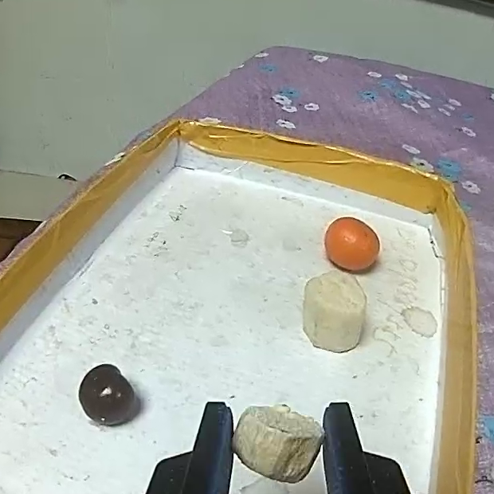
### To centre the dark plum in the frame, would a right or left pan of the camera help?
left

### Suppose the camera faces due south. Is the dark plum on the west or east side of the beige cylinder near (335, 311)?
east

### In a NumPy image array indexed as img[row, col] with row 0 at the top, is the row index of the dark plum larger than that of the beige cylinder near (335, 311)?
yes

